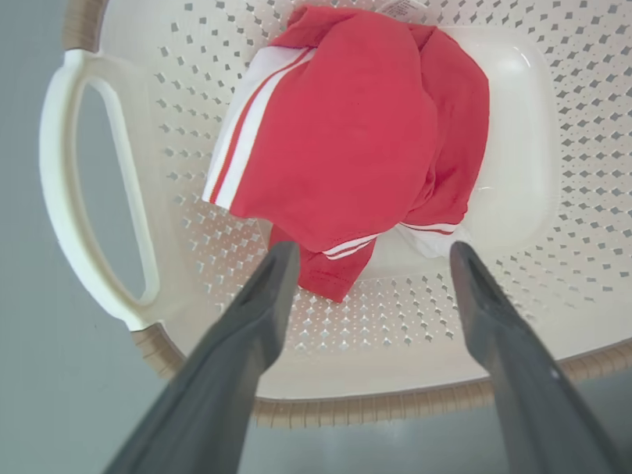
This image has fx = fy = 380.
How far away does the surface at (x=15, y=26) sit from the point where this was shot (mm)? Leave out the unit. 290
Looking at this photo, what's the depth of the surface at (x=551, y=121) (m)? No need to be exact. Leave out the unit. 0.25
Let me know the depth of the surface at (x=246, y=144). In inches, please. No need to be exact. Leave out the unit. 8
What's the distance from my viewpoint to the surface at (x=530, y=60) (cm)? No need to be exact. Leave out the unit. 25
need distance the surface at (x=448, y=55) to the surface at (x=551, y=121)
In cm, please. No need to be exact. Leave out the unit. 9
